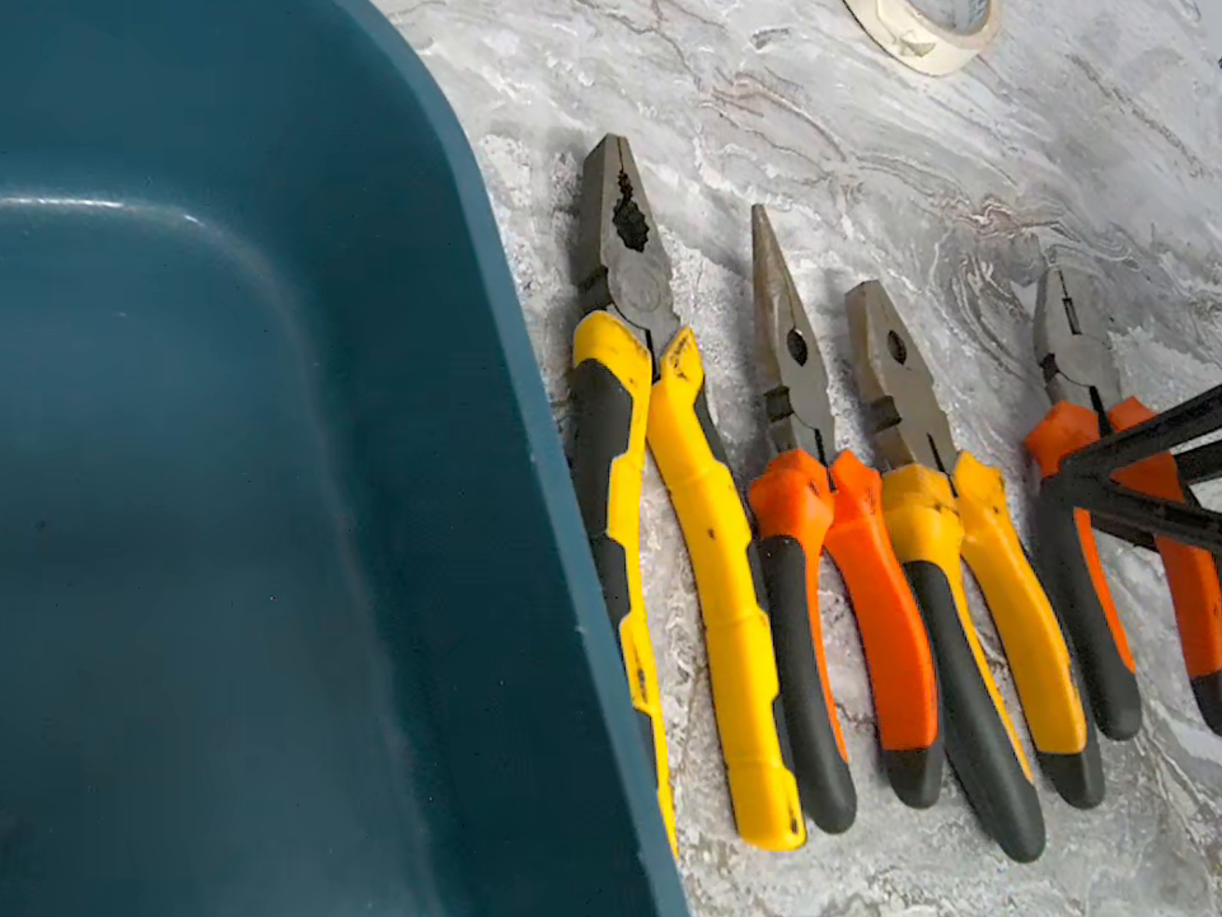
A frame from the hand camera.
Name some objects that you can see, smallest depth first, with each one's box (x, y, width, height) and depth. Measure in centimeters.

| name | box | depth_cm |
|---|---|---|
| yellow black pliers | [571, 135, 234, 715] | 21.1 |
| yellow black pliers | [846, 281, 258, 580] | 24.8 |

